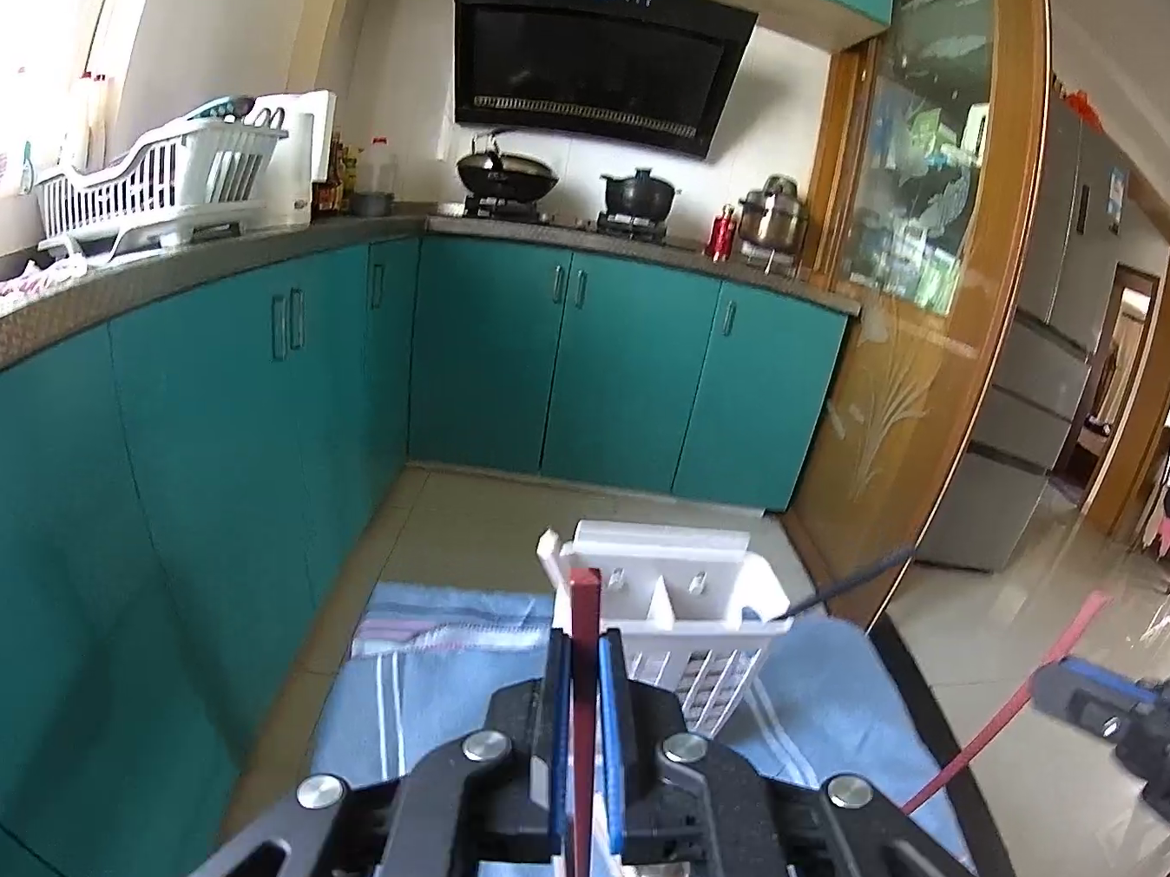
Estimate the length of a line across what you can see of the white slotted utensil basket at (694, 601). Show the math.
Physical size ≈ 15.3 cm
Opposite edges: (579, 524), (761, 664)
Size in pixels = √((761 - 579)² + (664 - 524)²) = 230 px
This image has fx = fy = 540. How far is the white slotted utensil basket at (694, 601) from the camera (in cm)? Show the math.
Depth = focal length · physical size / size in pixels = 540 · 15.3 / 230 = 35.9 cm
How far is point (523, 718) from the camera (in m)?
0.088
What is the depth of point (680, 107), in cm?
139.4
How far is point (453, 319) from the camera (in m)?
1.426
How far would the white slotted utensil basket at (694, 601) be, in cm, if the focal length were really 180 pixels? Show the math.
Depth = focal length · physical size / size in pixels = 180 · 15.3 / 230 = 12.0 cm
